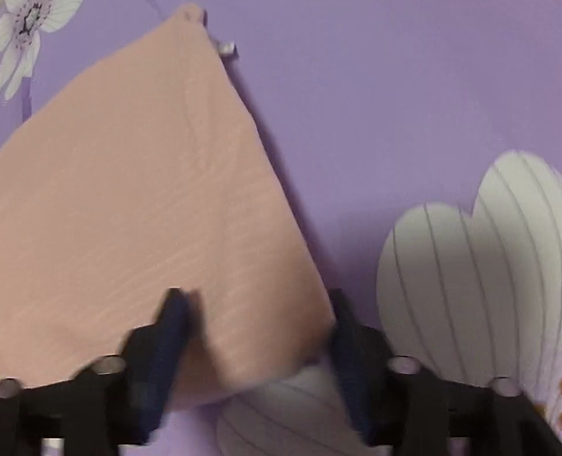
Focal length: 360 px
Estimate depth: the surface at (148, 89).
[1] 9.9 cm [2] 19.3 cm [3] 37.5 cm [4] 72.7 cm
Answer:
2
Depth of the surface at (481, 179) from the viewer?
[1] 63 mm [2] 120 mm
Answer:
2
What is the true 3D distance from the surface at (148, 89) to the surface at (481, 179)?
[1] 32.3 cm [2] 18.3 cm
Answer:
2
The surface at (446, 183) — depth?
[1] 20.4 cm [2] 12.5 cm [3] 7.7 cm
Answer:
2
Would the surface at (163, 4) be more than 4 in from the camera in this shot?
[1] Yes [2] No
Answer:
1
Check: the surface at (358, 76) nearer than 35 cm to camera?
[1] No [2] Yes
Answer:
2
